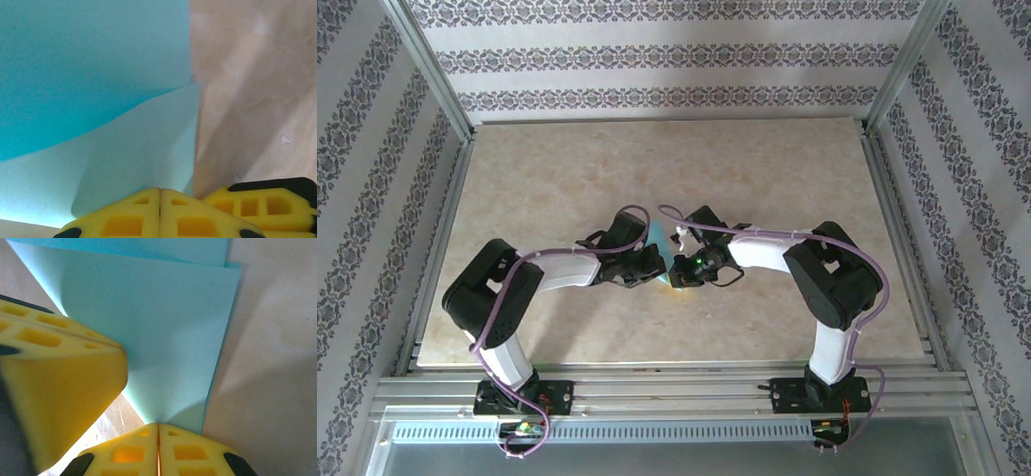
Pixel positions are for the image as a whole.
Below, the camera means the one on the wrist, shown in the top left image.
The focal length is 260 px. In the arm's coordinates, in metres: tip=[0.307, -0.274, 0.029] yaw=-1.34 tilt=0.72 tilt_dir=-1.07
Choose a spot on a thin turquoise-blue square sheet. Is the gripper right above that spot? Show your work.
Thin turquoise-blue square sheet: at (72, 35)
Where the gripper would land: (138, 185)
Error right in the picture ≈ -0.022 m
Error up in the picture ≈ 0.059 m
Picture right, in the arm's axes = (cos(yaw), sin(yaw)) = (cos(-1.34), sin(-1.34)) = (0.229, -0.973)
Picture up, in the arm's axes = (-sin(yaw), cos(yaw)) = (0.973, 0.229)
Move = error right * picture right + error up * picture up = -0.022 * (0.229, -0.973) + 0.059 * (0.973, 0.229) = (0.052, 0.035) m
Target = tip + move = (0.307, -0.274) + (0.052, 0.035) = (0.359, -0.239) m
Length of the move = sqrt(0.052^2 + 0.035^2) = 0.063 m
Lined up (within 0.02 m)? 0.063 >= 0.02, so no
